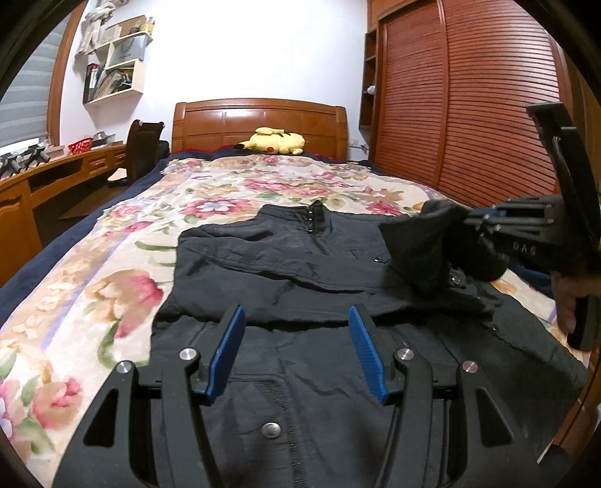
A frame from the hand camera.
[request] Less than 2900 millimetres between the lens and the yellow plush toy seen at (272, 141)?
a) No
b) Yes
[reply] b
[request] The wooden headboard seen at (259, 120) vs the slatted wooden wardrobe seen at (466, 101): how much deeper into the scene is the first?
a) 910 millimetres
b) 289 millimetres
c) 513 millimetres
d) 1617 millimetres
[reply] a
[request] The raised sleeve seen at (421, 248) or the large black jacket seen at (286, 263): which one is nearer the camera?
a) the raised sleeve
b) the large black jacket
[reply] a
[request] Does the gap between the lens and pixel (161, 372) exceed 100 millimetres?
a) Yes
b) No
[reply] b
[request] Work out how far pixel (371, 62) is from the camera's viewpoint.
a) 3113 millimetres
b) 1528 millimetres
c) 6345 millimetres
[reply] b
[request] Estimate depth: pixel (229, 211).
a) 318 millimetres
b) 601 millimetres
[reply] b
[request] Find the real distance, not the image one, between the yellow plush toy seen at (272, 141) and the raised sleeve seen at (421, 248).
a) 3007 millimetres
b) 1518 millimetres
[reply] b
